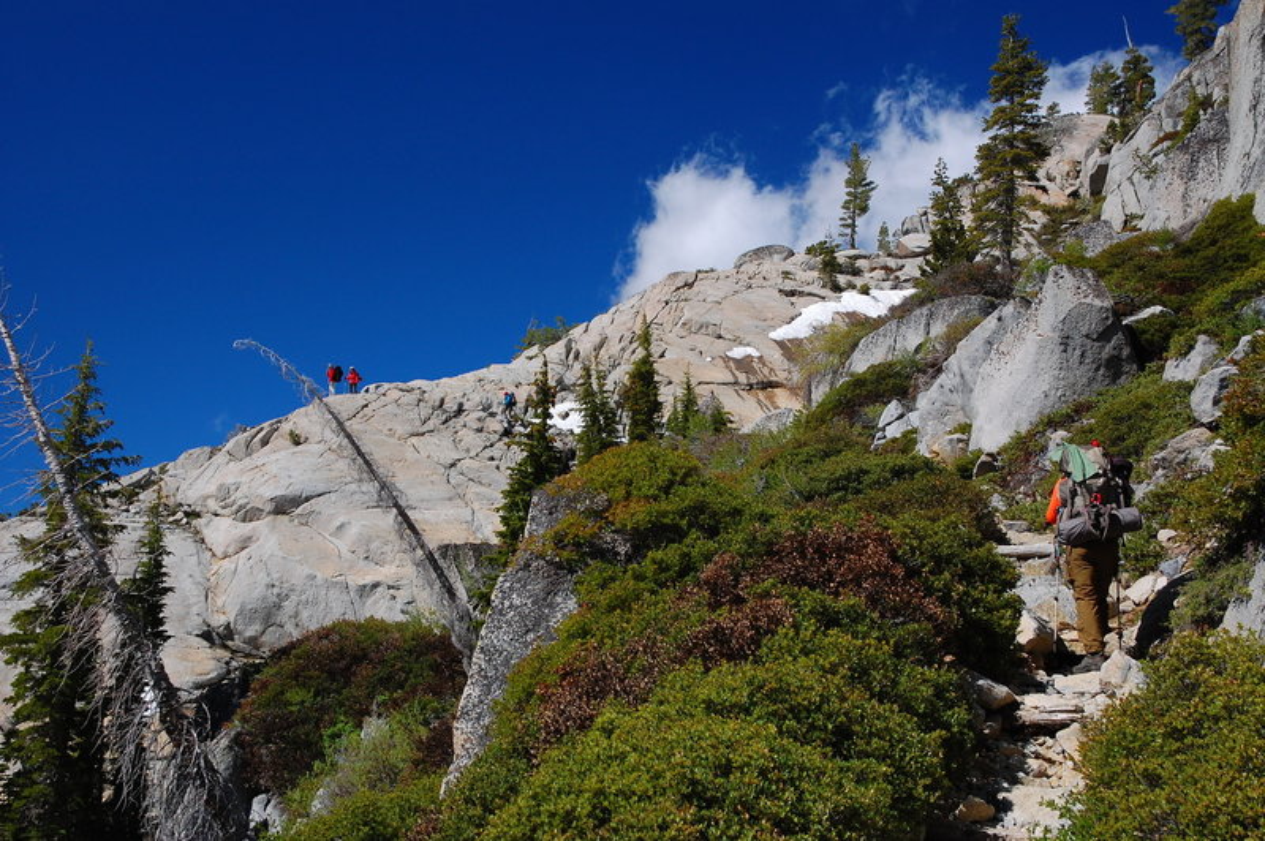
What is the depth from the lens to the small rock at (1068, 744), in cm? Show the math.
Edges: (1074, 722), (1074, 761)
Real size parallel to the image plane ≈ 33.5 cm
Size in the image = 761 - 722 = 39 px
Focal length ≈ 790 px
Distance from the camera = focal length × real size / size in the image = 790 × 33.5 / 39 = 678.6 cm
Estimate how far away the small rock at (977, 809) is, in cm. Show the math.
Edges: (954, 812), (996, 812)
Real size parallel to the image plane ≈ 33.3 cm
Size in the image = 996 - 954 = 42 px
Distance from the camera = focal length × real size / size in the image = 790 × 33.3 / 42 = 626.4 cm
